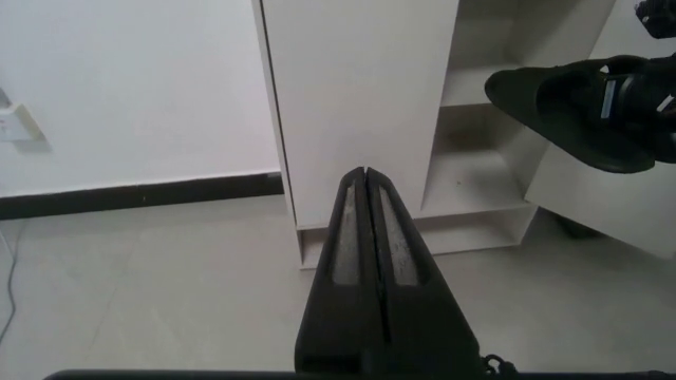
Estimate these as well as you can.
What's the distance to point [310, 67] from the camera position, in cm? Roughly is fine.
Approximately 39cm
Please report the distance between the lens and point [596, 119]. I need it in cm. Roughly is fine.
Approximately 29cm
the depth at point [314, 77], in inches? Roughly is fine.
Approximately 16in
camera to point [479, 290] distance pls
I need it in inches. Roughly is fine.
Approximately 25in
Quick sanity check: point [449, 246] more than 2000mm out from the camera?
No
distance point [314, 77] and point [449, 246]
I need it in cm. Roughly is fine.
Approximately 45cm
